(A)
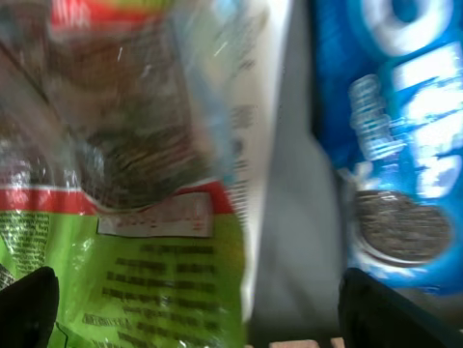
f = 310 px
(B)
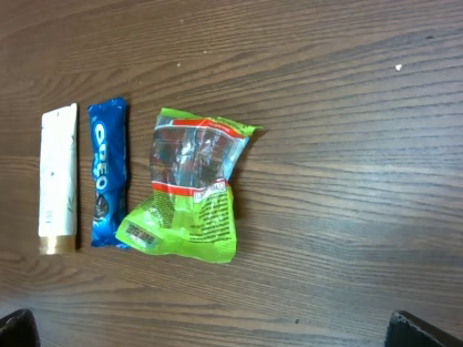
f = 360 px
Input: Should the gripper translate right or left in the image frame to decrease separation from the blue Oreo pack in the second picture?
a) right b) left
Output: b
